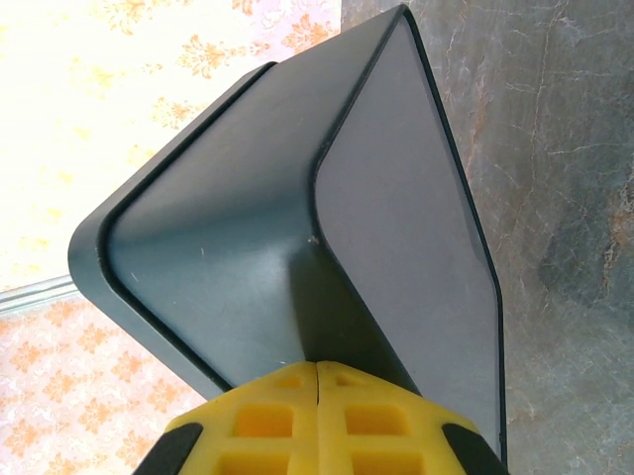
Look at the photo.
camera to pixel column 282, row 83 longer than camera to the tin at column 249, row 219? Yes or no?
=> yes
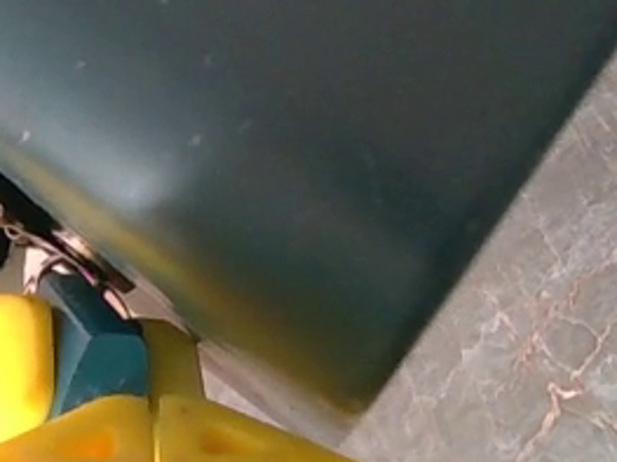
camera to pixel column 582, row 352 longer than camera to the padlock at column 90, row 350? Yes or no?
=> yes
